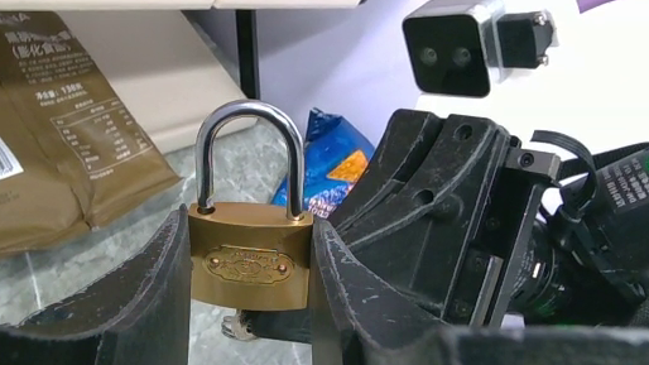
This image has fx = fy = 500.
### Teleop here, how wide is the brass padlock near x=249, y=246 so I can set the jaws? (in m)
0.033

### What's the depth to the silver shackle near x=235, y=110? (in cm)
13.6

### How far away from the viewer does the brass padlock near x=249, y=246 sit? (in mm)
141

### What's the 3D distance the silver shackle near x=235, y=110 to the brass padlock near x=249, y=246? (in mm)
39

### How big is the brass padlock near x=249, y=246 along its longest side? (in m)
0.062

